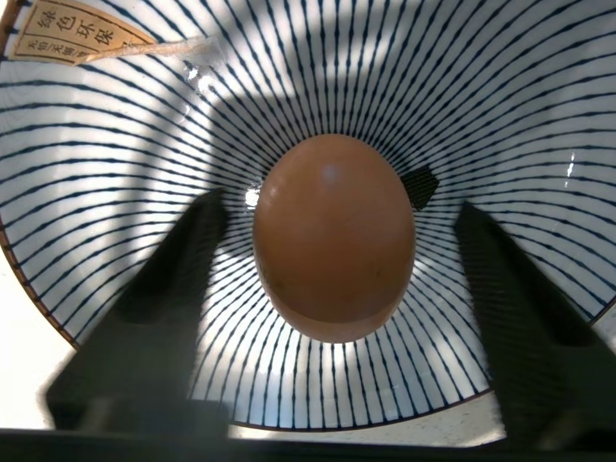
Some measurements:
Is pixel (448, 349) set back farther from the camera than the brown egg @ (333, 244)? Yep
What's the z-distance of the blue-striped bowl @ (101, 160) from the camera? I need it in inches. 4.4
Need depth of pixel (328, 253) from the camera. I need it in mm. 98
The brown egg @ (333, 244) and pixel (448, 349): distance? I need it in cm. 9.6
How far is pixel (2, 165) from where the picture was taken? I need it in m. 0.094
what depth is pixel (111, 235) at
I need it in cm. 12.5
